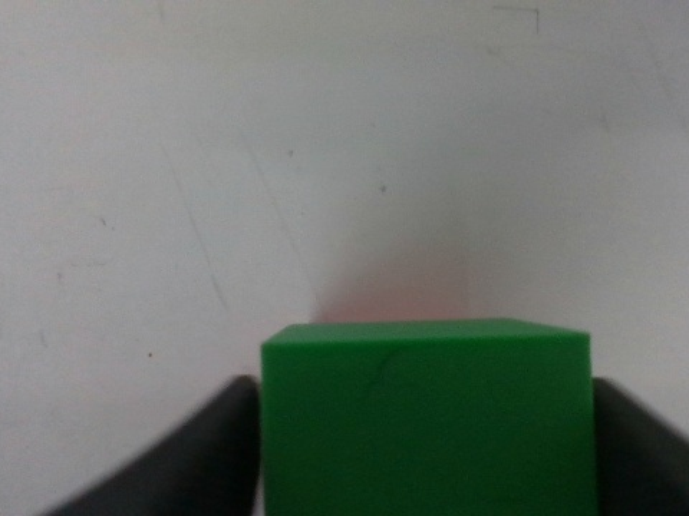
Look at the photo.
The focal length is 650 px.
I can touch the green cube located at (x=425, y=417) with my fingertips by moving 0.1 cm right, 1.1 cm up and 1.3 cm back.
